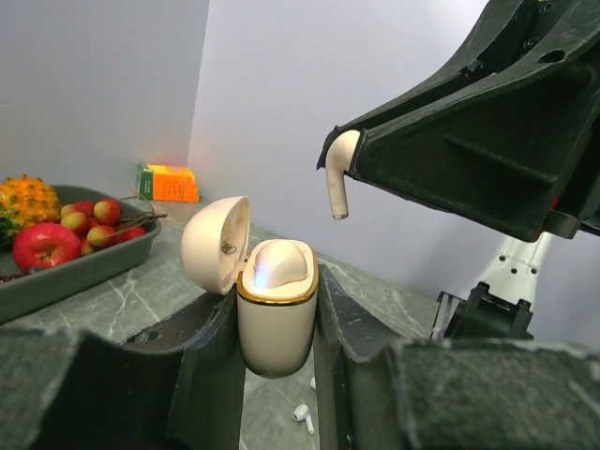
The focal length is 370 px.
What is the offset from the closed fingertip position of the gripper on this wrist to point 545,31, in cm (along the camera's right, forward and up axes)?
(11.2, 0.8, 10.2)

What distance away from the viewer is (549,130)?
139 millimetres

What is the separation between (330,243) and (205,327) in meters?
0.772

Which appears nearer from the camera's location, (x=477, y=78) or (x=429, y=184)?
(x=429, y=184)

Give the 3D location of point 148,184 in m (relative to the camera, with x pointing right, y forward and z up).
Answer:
(-0.350, 0.853, 0.101)

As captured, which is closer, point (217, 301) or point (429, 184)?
point (217, 301)

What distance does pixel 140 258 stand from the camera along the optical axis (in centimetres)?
58.8

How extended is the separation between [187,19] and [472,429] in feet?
3.157

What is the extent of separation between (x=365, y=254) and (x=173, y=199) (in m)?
0.476

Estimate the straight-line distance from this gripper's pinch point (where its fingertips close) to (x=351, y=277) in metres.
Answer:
0.608

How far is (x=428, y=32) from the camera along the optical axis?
2.167 ft

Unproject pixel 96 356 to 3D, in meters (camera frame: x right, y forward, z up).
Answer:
(-0.021, 0.038, -0.014)

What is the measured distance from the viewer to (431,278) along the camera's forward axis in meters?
0.765

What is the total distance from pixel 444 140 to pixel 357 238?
2.287ft

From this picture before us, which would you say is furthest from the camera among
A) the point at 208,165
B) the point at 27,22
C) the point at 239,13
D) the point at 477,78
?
the point at 208,165

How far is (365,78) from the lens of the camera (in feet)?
2.397

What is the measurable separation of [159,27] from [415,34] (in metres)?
0.525

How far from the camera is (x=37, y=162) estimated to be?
684mm

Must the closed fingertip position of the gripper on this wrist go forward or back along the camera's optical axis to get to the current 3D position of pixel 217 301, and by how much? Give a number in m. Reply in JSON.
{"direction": "back", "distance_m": 0.050}

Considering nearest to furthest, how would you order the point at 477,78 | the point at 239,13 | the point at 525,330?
the point at 477,78, the point at 525,330, the point at 239,13

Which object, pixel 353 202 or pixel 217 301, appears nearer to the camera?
pixel 217 301

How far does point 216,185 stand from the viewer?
3.146 feet

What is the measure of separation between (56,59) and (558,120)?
771mm

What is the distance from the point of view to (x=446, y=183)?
13.2 cm

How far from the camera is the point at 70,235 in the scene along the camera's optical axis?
0.508 m

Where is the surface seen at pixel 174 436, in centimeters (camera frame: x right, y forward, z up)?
(-2.1, 6.2, -3.6)

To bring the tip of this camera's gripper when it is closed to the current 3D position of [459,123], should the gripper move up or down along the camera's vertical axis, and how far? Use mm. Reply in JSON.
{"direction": "up", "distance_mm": 54}
